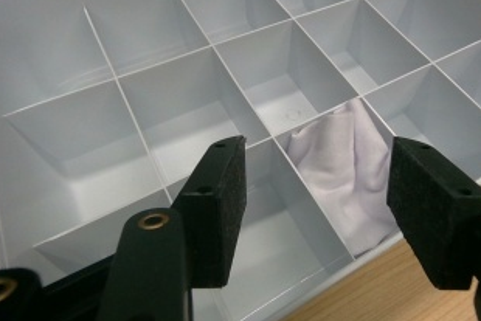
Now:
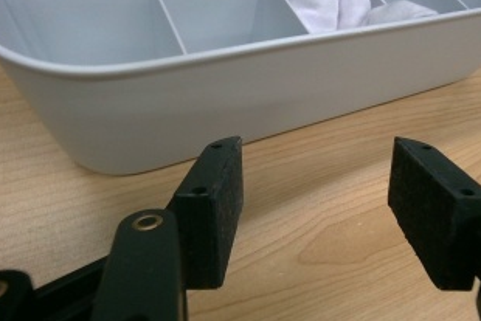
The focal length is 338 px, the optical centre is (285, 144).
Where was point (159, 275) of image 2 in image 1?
on the gripper
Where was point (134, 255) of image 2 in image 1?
on the gripper
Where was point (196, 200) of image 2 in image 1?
on the gripper
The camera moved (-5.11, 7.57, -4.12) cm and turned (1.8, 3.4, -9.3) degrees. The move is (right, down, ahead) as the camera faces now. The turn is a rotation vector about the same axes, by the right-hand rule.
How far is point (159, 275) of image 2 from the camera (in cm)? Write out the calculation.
Same point in image 1: it moves with the camera, so can't triangulate
Estimated depth ≈ 5.3 cm
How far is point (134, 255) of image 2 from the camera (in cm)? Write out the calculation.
Same point in image 1: it moves with the camera, so can't triangulate
Estimated depth ≈ 5.8 cm
